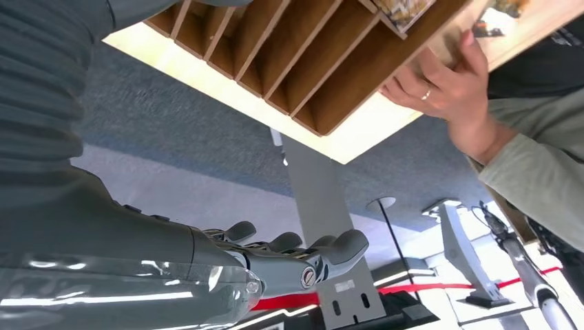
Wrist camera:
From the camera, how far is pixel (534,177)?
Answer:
50.7 cm
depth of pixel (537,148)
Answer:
51.2 cm
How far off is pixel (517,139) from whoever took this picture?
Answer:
52.2 cm
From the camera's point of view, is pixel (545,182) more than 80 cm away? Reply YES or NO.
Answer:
NO
